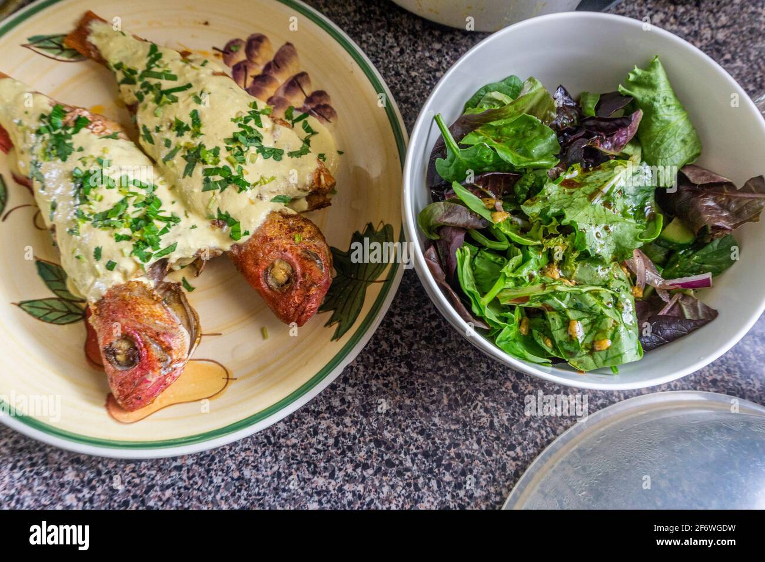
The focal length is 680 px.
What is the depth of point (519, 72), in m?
0.439
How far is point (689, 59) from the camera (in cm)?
41.1
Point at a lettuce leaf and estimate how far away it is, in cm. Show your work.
Position in the image: (591, 210)
Edges: (545, 184), (642, 241)
Size in pixels = √((642 - 545)² + (241 - 184)²) = 113 px
Real size ≈ 6.6 cm
Distance = focal length · real size / size in pixels = 680 · 6.6 / 113 = 39.7 cm
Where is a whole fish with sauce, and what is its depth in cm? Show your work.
Position in the image: (230, 161)
Edges: (90, 12), (329, 283)
Size in pixels = √((329 - 90)² + (283 - 12)²) = 361 px
Real size ≈ 23.2 cm
Distance = focal length · real size / size in pixels = 680 · 23.2 / 361 = 43.7 cm
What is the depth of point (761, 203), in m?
0.402
